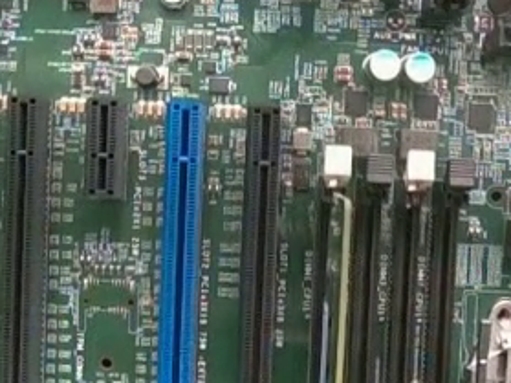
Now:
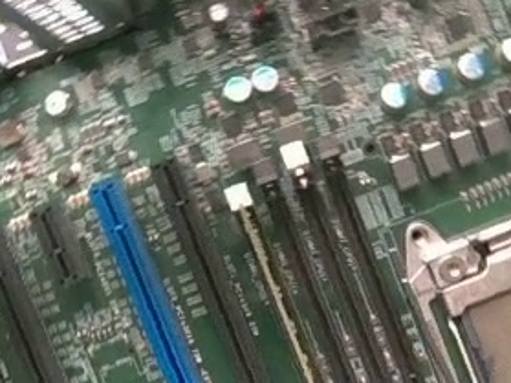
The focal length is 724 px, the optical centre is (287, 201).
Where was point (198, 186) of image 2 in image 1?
[290, 152]
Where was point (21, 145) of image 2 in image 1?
[112, 19]
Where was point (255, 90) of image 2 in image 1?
[403, 75]
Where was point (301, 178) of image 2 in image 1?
[410, 195]
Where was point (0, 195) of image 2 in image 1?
[65, 64]
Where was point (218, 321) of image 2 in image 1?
[247, 312]
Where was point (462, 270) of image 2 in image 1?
out of view
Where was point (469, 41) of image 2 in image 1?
out of view
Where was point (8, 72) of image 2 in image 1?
out of view
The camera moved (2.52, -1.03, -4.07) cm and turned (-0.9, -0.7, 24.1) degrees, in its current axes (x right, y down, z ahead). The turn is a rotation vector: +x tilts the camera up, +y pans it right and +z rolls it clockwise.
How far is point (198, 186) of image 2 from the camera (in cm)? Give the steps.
Match in image 1: (290, 152)
Lens distortion: small
With the camera's turn undone = (290, 152) rotated by (0.9, 0.7, -24.1) degrees = (276, 142)
Shift in x = 276 − 198 = 78 px
Pixels from centre = 276 − 287 = -11 px
Depth = (focal length × move right − pixels from centre × move ahead) ÷ shift = (724 × 2.52 − (-11) × (-4.07)) ÷ 78 = (1824.48 − 44.77) ÷ 78 = 1779.71 ÷ 78 = 22.8 cm
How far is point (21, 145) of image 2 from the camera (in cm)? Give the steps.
Match in image 1: (112, 19)
Lens distortion: small
With the camera's turn undone = (112, 19) rotated by (0.9, 0.7, -24.1) degrees = (59, 93)
Shift in y = 93 − 145 = -52 px
Pixels from centre = 93 − 201 = -108 px
Depth = (focal length × move down − pixels from centre × move ahead) ÷ shift = (724 × (-1.03) − (-108) × (-4.07)) ÷ (-52) = (-745.72 − 439.56) ÷ (-52) = -1185.28 ÷ (-52) = 22.8 cm
